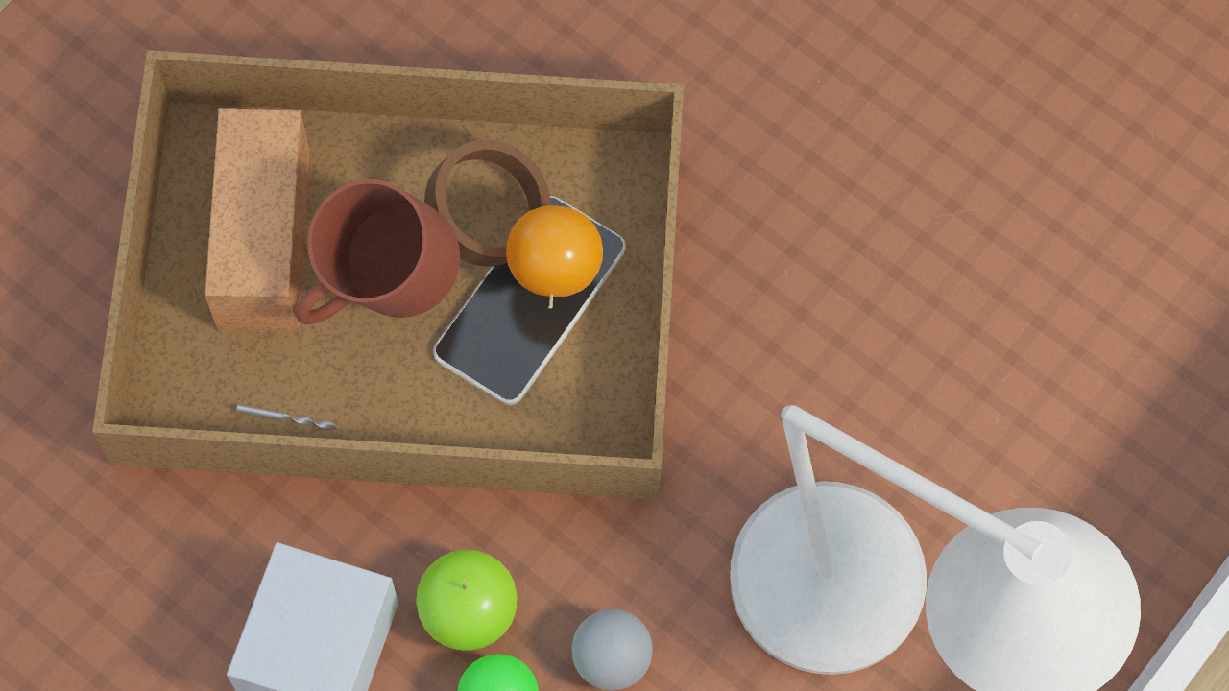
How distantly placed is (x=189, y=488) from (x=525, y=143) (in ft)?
1.204

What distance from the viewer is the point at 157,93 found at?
186.5 cm

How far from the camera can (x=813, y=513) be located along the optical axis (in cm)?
167.6

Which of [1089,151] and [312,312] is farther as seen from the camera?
[1089,151]

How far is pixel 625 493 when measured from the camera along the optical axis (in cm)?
180.1

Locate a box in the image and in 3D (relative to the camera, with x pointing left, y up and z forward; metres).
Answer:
(257,220), at (0.259, 0.091, 1.801)

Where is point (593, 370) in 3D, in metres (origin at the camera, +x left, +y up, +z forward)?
(0.015, -0.019, 1.842)

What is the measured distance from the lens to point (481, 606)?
1717 mm

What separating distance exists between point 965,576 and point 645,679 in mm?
337

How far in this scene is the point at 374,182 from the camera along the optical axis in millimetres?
1734

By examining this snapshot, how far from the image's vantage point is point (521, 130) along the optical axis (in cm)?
190.9

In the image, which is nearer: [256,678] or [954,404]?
[256,678]

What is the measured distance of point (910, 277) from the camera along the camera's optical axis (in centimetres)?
187.5

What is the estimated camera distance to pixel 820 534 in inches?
67.20

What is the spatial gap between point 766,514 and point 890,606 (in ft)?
0.360

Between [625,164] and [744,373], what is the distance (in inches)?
7.49

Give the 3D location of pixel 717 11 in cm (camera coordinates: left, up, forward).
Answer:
(-8.1, 26.2, 195.1)
